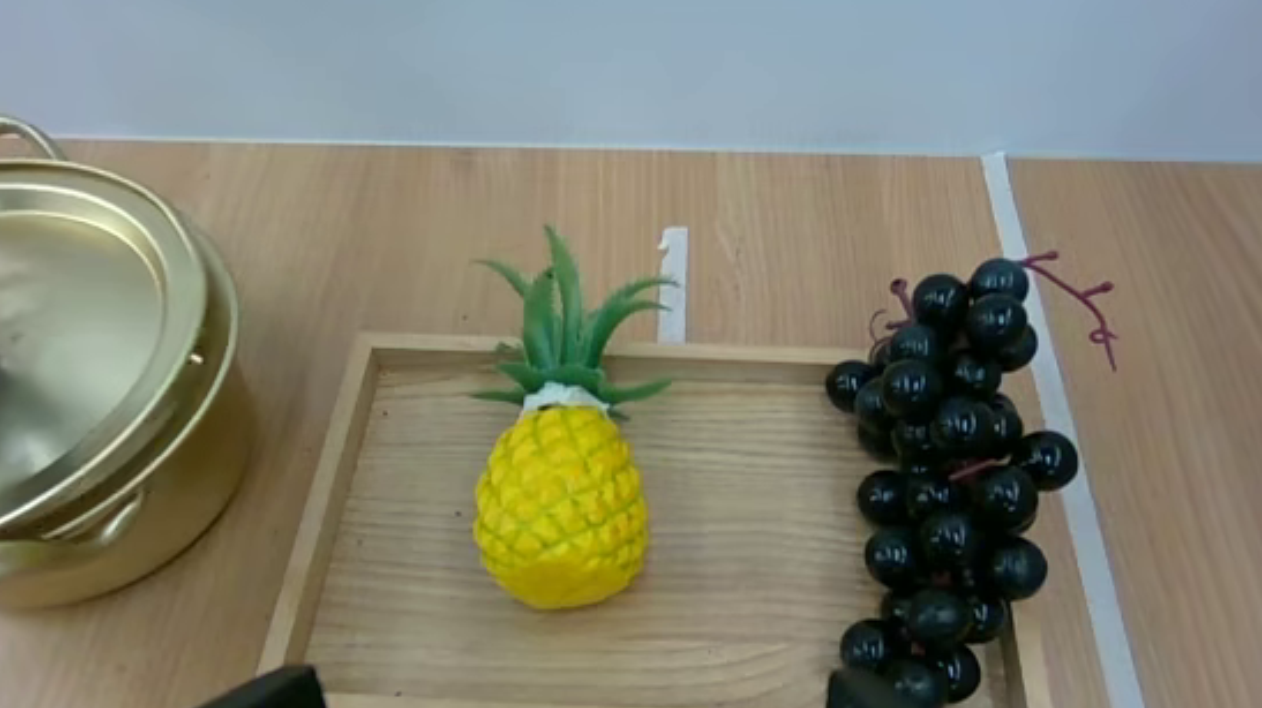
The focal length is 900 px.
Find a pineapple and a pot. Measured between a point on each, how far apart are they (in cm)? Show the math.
Pineapple: at (561, 526), depth ≈ 27.9 cm
Pot: at (88, 393), depth ≈ 29.4 cm
Difference across the image ≈ 16.5 cm
Depth difference = 29.4 - 27.9 = 1.5 cm
Straight-line distance = √(difference across the image² + depth difference²) = √(16.5² + 1.5²) = 16.6 cm
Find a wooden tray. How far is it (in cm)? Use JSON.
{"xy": [709, 658], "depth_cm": 31.4}
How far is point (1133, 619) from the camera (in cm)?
33.0
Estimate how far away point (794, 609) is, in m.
0.32
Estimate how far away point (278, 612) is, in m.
0.30
